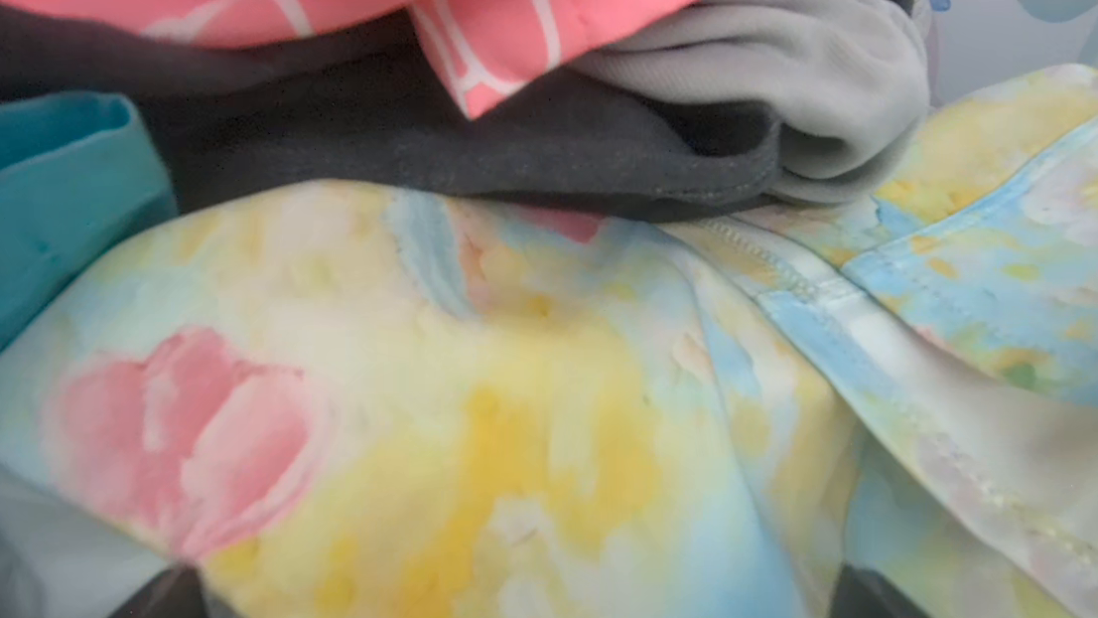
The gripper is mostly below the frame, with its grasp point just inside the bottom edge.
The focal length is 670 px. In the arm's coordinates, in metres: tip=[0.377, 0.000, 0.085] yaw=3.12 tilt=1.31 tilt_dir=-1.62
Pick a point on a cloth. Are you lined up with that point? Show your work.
Cloth: pixel (524, 456)
Spot straight below the gripper: (511, 605)
Error right in the image: about 0.000 m
Error up in the image: about 0.015 m
Image right, in the arm's axes = (cos(yaw), sin(yaw)) = (cos(3.12), sin(3.12)) = (-1.000, 0.022)
Image up, in the arm's axes = (-sin(yaw), cos(yaw)) = (-0.022, -1.000)
Move = error right * image right + error up * image up = 0.000 * (-1.000, 0.022) + 0.015 * (-0.022, -1.000) = (0.000, -0.015) m
Goal = tip + move = (0.377, 0.000) + (0.000, -0.015) = (0.377, -0.015) m
Length of the move = sqrt(0.000^2 + (-0.015)^2) = 0.015 m
Lined up (within 0.02 m)? 0.015 < 0.02, so yes
